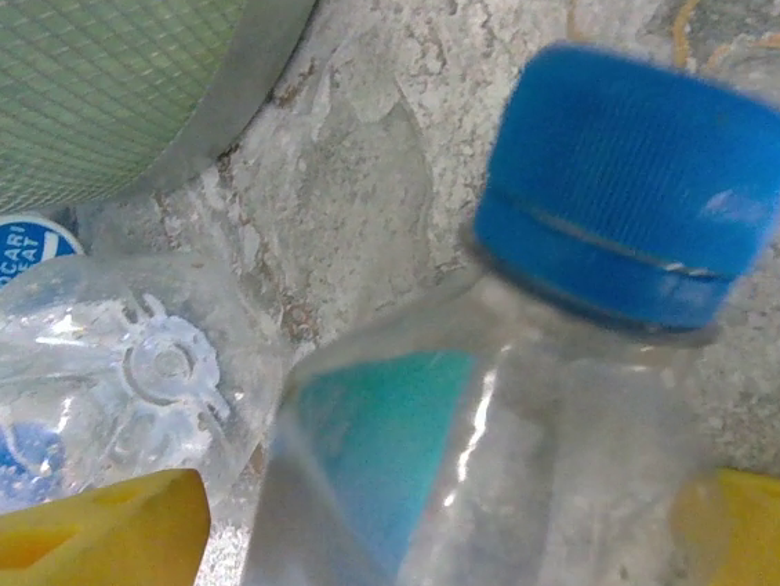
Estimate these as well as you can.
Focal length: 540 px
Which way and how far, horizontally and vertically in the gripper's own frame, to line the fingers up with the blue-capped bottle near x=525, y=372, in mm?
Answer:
13 mm to the right, 20 mm up.
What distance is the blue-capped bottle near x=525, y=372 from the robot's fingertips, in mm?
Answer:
25 mm.
